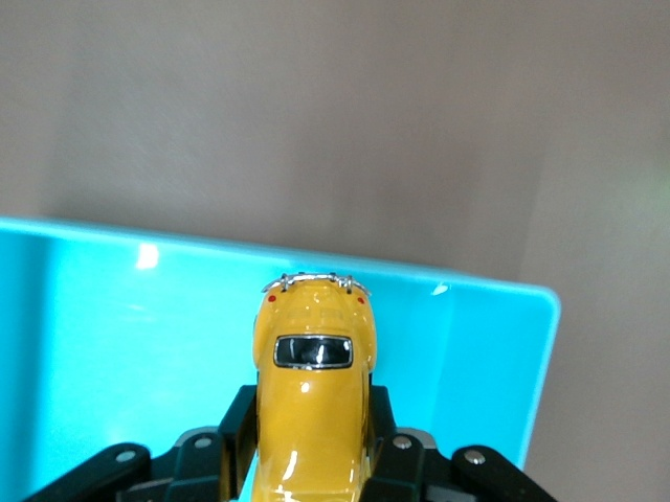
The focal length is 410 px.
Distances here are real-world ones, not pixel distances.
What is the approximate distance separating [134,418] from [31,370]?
0.072 meters

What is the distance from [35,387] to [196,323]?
11.2 centimetres

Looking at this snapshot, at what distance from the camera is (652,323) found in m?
0.350

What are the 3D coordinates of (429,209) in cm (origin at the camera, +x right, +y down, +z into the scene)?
(6.7, -3.4, 29.9)

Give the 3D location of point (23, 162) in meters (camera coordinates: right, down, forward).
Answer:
(-0.194, -0.057, 0.248)

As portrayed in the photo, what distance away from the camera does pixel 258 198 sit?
27.6 cm

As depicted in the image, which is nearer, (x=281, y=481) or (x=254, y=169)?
(x=281, y=481)

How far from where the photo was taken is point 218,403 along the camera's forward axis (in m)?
0.291

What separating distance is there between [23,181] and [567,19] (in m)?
0.390

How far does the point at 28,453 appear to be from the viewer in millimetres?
272

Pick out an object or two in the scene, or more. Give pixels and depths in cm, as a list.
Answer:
- yellow beetle car [313, 402]: 12.8 cm

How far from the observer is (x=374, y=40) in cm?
27.5

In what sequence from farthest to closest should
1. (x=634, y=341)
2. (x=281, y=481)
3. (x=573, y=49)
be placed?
1. (x=634, y=341)
2. (x=573, y=49)
3. (x=281, y=481)

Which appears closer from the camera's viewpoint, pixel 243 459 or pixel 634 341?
pixel 243 459

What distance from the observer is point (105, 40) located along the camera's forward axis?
24.7 cm

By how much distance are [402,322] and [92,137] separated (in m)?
0.244

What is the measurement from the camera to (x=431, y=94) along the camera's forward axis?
0.944ft

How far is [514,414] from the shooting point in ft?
0.778
